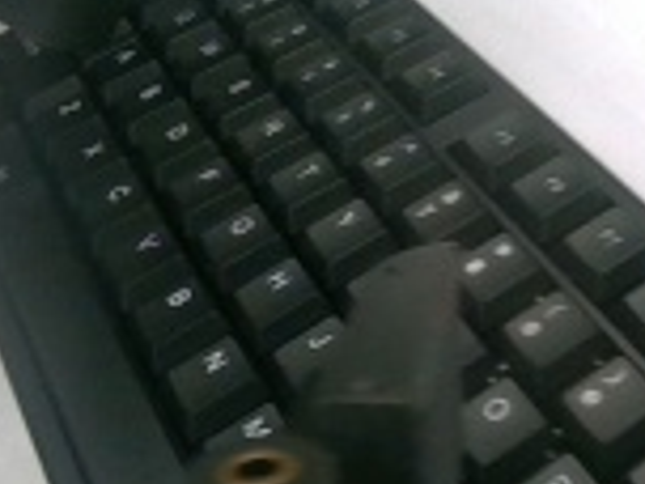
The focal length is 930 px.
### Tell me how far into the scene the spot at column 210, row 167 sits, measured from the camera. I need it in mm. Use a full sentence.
The spot at column 210, row 167 sits 222 mm from the camera.

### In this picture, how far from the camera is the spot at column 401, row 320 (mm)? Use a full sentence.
The depth at the spot at column 401, row 320 is 86 mm.

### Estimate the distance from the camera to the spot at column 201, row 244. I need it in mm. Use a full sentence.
The spot at column 201, row 244 has a depth from the camera of 208 mm.

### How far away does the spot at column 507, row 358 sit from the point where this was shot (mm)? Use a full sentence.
The spot at column 507, row 358 sits 171 mm from the camera.

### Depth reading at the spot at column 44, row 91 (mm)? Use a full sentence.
From where the picture was taken, the spot at column 44, row 91 is about 257 mm away.

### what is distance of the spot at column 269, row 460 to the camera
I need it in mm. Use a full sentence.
Along the camera's viewing axis, the spot at column 269, row 460 is 74 mm out.

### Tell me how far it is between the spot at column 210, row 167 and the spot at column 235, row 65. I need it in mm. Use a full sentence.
Between the spot at column 210, row 167 and the spot at column 235, row 65, the distance is 35 mm.

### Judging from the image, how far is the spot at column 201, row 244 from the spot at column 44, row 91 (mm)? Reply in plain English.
Straight-line distance, the spot at column 201, row 244 to the spot at column 44, row 91: 77 mm.

